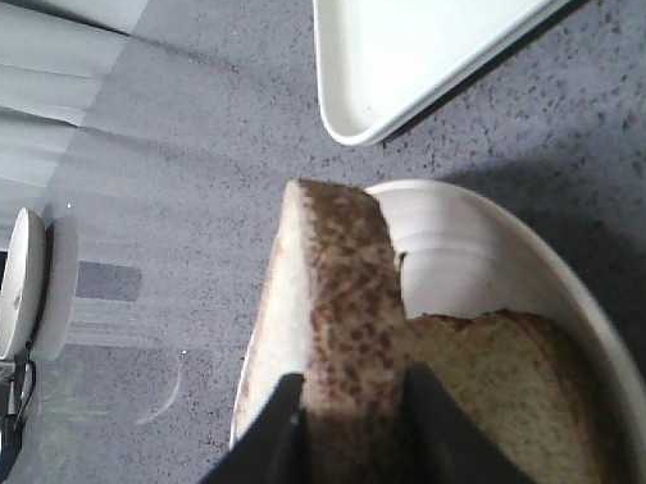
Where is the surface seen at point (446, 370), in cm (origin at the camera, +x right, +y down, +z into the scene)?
(3.4, 3.5, 17.2)

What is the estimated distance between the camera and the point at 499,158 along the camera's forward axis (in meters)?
0.200

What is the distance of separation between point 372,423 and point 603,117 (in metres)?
0.122

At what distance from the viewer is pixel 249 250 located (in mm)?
341

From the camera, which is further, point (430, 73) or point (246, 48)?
point (246, 48)

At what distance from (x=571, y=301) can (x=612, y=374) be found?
1.7 cm

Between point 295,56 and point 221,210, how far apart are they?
0.343 feet

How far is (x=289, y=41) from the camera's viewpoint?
1.120ft

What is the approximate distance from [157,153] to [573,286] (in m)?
0.430

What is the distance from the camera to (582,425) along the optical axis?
0.140 m

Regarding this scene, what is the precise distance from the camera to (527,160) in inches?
7.49

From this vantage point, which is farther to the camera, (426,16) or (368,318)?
(426,16)

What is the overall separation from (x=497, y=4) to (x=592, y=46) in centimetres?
4.2

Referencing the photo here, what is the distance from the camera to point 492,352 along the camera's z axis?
0.160 m

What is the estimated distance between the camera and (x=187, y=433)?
371mm

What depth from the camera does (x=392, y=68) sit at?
25.2 cm

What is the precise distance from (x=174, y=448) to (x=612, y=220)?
30.3 cm

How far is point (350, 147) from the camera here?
0.897 feet

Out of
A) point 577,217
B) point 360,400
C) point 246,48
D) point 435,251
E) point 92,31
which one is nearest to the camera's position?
point 360,400

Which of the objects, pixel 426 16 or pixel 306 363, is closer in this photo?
pixel 306 363

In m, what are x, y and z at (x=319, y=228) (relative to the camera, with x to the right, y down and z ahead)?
(-0.001, -0.002, 0.110)

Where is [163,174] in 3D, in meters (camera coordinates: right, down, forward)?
(-0.122, -0.052, 0.492)

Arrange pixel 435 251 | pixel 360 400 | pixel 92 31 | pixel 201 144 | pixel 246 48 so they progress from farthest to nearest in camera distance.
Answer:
pixel 92 31 > pixel 201 144 > pixel 246 48 > pixel 435 251 > pixel 360 400
